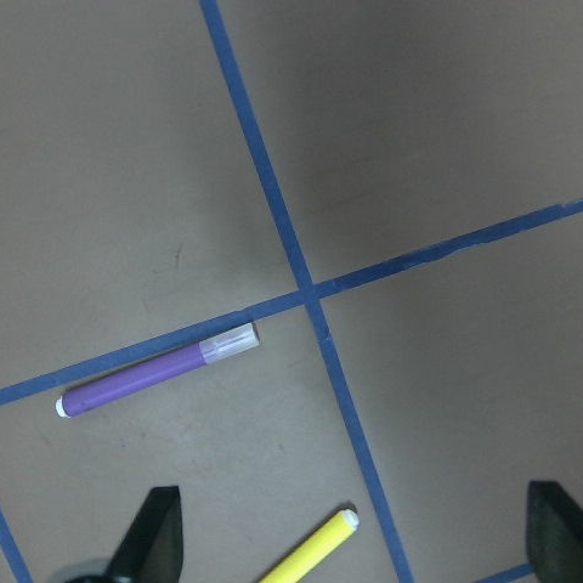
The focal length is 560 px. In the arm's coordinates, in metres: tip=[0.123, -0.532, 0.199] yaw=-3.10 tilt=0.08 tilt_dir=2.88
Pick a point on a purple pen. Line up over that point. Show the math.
Purple pen: at (170, 364)
Where the gripper would land: (301, 343)
Gap right in the image ≈ -0.080 m
Gap up in the image ≈ -0.010 m
Image right, in the arm's axes = (cos(yaw), sin(yaw)) = (cos(-3.10), sin(-3.10)) = (-0.999, -0.042)
Image up, in the arm's axes = (-sin(yaw), cos(yaw)) = (0.042, -0.999)
Move = gap right × image right + gap up × image up = -0.080 × (-0.999, -0.042) + (-0.010) × (0.042, -0.999) = (0.080, 0.013) m
Goal = tip + move = (0.123, -0.532) + (0.080, 0.013) = (0.203, -0.519) m
Length of the move = √(0.080² + 0.013²) = 0.081 m
Lined up already (within 0.02 m)? 0.081 ≥ 0.02, so no
